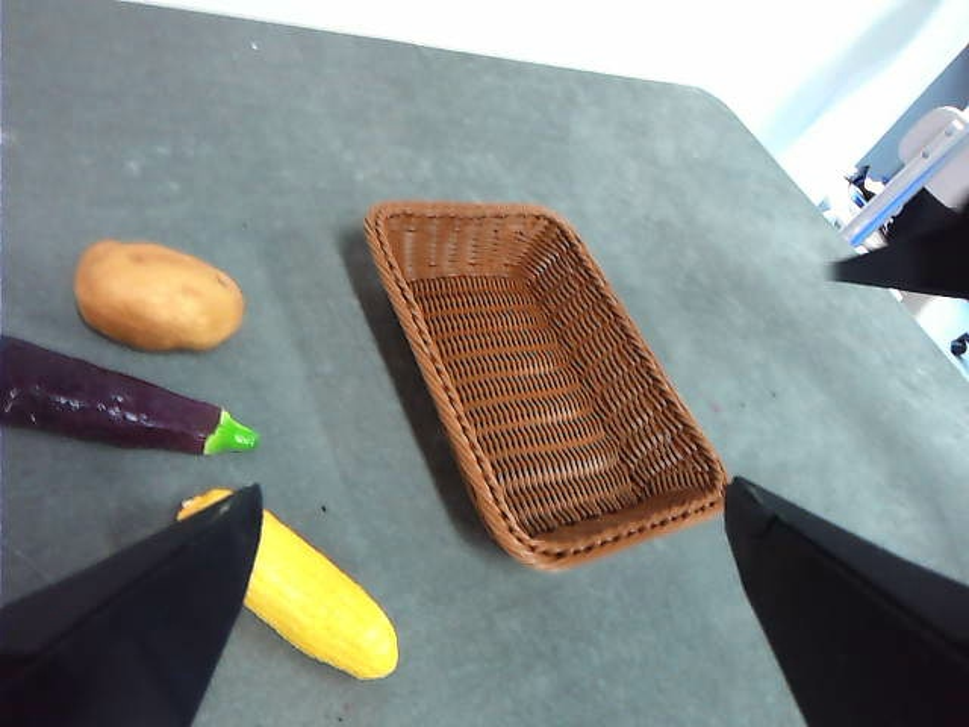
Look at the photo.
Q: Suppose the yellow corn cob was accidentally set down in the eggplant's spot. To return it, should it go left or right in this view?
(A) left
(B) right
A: B
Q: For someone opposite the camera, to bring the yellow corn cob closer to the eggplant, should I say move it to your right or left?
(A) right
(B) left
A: A
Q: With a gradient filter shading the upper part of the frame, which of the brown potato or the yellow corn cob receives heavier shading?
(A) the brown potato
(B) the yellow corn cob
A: A
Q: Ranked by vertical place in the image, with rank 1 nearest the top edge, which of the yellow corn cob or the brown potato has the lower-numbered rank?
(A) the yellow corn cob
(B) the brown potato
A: B
